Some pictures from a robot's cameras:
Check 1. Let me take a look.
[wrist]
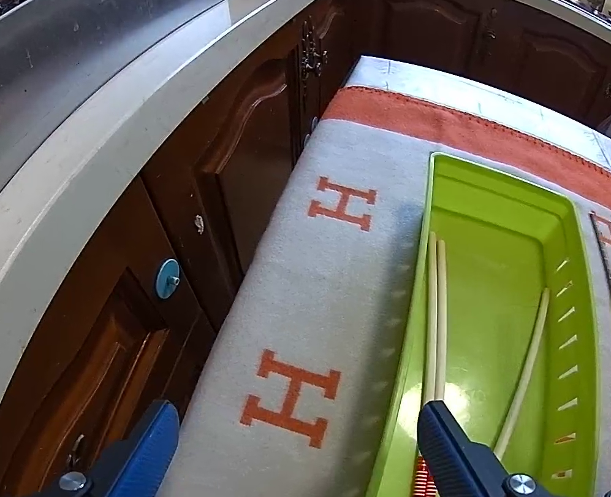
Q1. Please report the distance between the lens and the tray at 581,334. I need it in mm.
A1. 176 millimeters

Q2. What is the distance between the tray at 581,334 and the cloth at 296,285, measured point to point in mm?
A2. 181 millimeters

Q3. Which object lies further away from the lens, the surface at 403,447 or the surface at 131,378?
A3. the surface at 131,378

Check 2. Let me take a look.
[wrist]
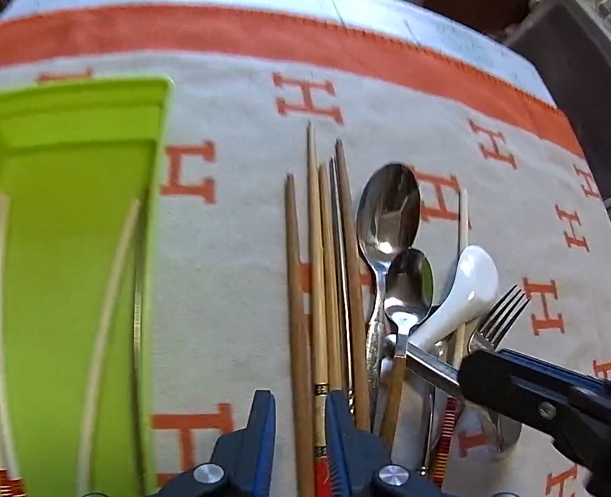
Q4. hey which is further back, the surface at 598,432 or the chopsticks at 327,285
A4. the chopsticks at 327,285

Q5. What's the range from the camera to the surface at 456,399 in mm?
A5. 187 millimeters

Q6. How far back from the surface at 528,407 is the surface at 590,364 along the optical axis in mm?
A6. 154 millimeters

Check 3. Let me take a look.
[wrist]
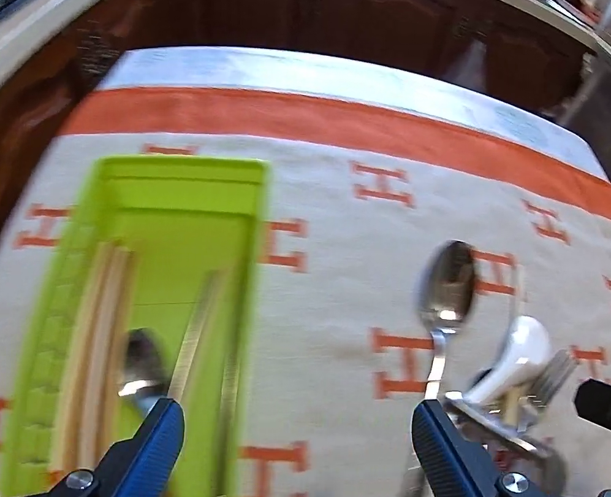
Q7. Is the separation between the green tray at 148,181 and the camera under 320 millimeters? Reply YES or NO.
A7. YES

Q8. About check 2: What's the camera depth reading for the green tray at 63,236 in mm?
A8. 167 millimeters

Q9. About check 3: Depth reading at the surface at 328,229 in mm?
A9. 264 millimeters

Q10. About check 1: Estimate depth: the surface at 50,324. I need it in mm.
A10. 187 millimeters

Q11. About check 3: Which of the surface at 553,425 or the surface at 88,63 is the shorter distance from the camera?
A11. the surface at 553,425

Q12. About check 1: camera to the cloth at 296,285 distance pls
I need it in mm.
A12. 235 millimeters

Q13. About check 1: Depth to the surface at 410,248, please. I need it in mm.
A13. 253 millimeters

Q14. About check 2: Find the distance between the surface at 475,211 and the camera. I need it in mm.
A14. 259 millimeters

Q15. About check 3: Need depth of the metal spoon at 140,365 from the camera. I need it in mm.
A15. 180 millimeters

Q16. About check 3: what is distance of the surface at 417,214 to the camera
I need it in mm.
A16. 285 millimeters

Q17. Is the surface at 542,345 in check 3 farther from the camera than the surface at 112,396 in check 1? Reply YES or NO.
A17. NO

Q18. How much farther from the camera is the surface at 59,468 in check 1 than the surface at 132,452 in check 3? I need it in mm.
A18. 120 millimeters

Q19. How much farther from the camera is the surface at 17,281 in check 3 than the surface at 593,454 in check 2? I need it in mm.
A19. 149 millimeters

